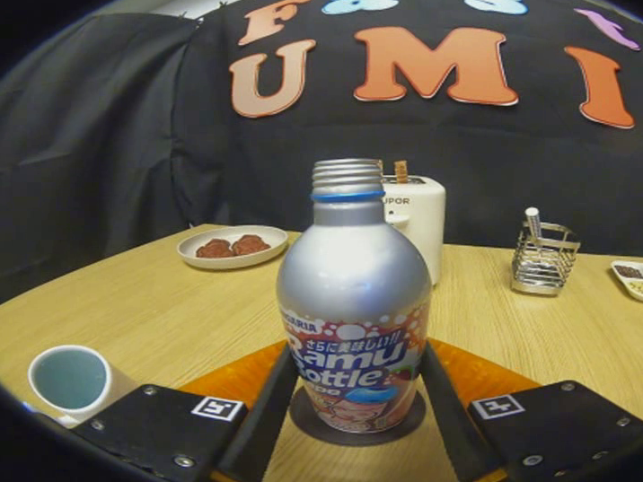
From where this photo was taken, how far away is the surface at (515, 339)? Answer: about 24cm
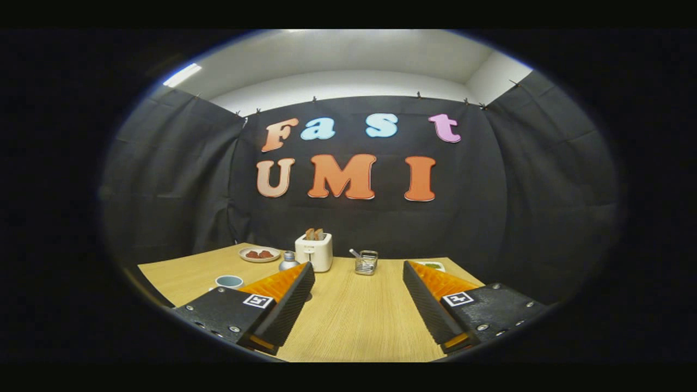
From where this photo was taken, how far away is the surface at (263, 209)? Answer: about 111cm
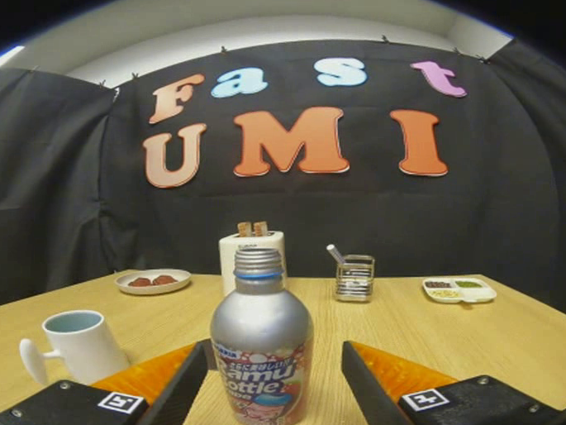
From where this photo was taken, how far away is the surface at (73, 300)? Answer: about 52cm
